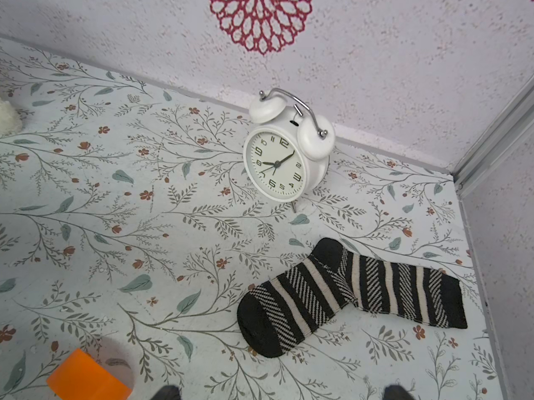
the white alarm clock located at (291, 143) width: 111 millimeters
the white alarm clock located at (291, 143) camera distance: 338 millimeters
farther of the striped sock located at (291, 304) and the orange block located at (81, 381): the striped sock
